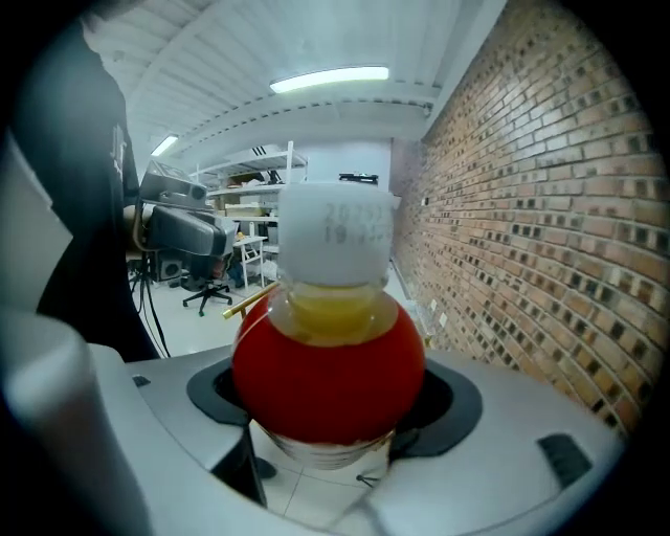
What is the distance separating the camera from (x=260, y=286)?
90.40 inches

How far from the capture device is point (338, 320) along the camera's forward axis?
6.3cm

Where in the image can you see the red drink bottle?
(327,361)

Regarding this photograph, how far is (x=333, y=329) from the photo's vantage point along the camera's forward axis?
62mm

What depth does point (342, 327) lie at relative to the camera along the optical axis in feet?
0.20
